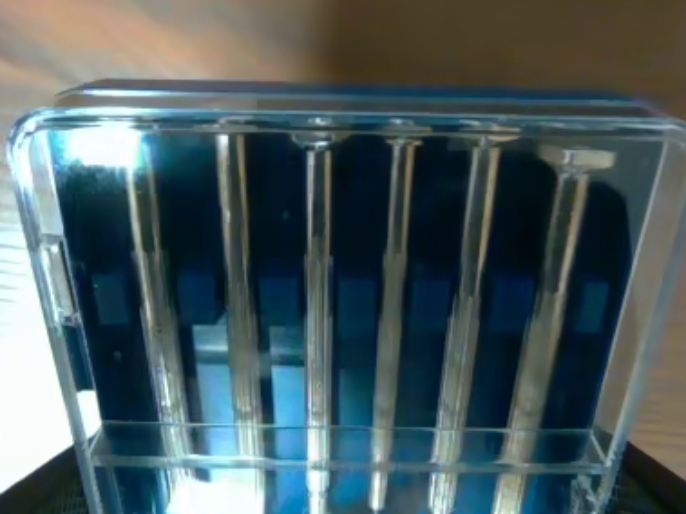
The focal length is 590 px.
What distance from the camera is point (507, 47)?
142mm

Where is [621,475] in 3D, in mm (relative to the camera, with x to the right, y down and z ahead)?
(35, 28, 74)

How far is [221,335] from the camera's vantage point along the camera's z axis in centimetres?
6.9

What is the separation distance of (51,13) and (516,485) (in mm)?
137

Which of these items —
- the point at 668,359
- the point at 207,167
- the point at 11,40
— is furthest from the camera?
the point at 668,359

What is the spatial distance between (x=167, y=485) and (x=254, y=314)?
2.8 cm

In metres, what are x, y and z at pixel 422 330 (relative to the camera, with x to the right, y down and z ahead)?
(0.009, 0.009, 0.069)

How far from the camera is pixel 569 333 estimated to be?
69 millimetres

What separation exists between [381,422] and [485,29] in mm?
104

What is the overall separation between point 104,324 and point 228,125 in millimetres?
28

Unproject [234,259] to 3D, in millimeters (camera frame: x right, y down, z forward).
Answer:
(-12, 0, 66)

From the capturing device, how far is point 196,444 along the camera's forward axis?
7.5 centimetres

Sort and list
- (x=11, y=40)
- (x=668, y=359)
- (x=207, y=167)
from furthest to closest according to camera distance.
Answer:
(x=668, y=359)
(x=11, y=40)
(x=207, y=167)

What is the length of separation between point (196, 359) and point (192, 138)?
27 millimetres

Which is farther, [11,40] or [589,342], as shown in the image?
[11,40]

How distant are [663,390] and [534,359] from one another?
0.13 metres

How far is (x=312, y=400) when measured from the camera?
7.3 cm

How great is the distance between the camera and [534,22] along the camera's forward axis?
0.461ft

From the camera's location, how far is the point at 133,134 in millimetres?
61

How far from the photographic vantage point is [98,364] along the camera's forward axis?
0.231 ft

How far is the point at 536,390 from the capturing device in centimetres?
7.2

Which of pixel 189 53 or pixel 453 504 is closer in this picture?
pixel 453 504

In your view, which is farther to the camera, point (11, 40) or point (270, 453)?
point (11, 40)
